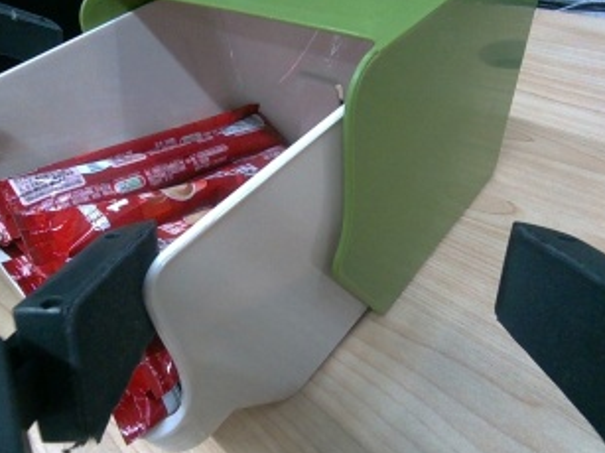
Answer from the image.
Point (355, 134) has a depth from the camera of 108mm.
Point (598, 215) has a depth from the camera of 224mm.
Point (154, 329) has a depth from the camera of 84mm.
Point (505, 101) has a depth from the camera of 209mm.
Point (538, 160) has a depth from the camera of 258mm.
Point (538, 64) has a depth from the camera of 330mm.
